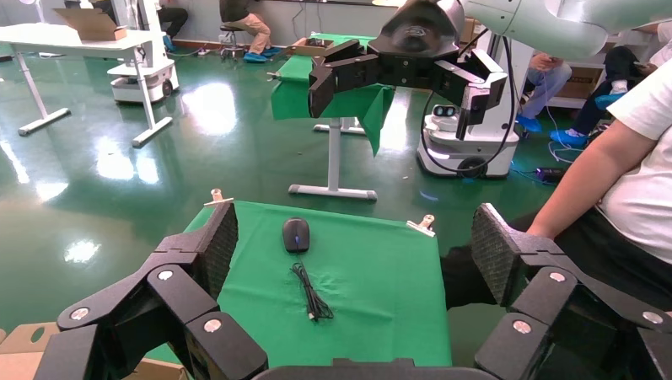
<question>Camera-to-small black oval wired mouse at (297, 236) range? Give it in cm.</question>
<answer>80 centimetres</answer>
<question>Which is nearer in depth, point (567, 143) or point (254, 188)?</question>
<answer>Point (254, 188)</answer>
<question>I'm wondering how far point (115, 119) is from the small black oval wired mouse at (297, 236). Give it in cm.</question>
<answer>310 centimetres</answer>
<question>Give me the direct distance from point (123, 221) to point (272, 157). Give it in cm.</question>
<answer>111 centimetres</answer>
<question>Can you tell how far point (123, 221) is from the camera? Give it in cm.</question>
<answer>208 centimetres</answer>
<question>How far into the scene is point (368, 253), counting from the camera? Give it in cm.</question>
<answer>81 centimetres</answer>
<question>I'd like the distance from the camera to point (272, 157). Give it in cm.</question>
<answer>278 centimetres</answer>
